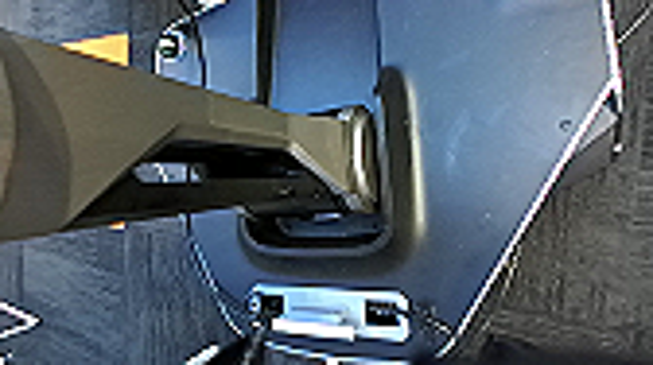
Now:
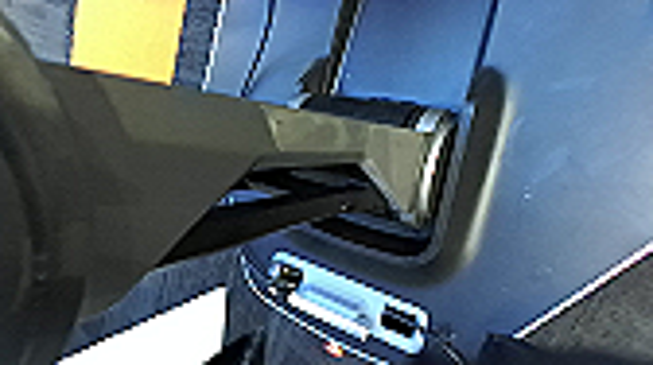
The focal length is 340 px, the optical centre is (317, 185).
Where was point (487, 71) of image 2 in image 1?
[386, 69]
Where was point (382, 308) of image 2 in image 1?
[364, 306]
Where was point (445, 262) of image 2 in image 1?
[402, 239]
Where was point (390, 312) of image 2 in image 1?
[373, 308]
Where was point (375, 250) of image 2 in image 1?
[338, 249]
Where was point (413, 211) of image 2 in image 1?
[356, 193]
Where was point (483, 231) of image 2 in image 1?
[426, 200]
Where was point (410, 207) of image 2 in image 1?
[351, 189]
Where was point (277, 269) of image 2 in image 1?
[258, 303]
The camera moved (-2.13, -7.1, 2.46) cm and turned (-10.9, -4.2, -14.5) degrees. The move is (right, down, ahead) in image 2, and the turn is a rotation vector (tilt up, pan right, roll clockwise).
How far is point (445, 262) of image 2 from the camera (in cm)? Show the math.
Match in image 1: (402, 239)
Lens distortion: small
With the camera's turn undone = (402, 239) rotated by (10.9, 4.2, 14.5) degrees = (419, 198)
Parallax in y = 198 - 262 = -64 px
Pixels from centre = 198 - 185 = 13 px
Depth = (focal length * move down - pixels from centre * move ahead) / parallax = (340 * (-7.1) - 13 * 2.46) / (-64) = (-2414 - 31.98) / (-64) = -2445.98 / (-64) = 38.2 cm
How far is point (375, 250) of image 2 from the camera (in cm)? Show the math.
Match in image 1: (338, 249)
Lens distortion: small
With the camera's turn undone = (338, 249) rotated by (10.9, 4.2, 14.5) degrees = (354, 191)
Parallax in y = 191 - 250 = -59 px
Pixels from centre = 191 - 185 = 6 px
Depth = (focal length * move down - pixels from centre * move ahead) / parallax = (340 * (-7.1) - 6 * 2.46) / (-59) = (-2414 - 14.76) / (-59) = -2428.76 / (-59) = 41.2 cm
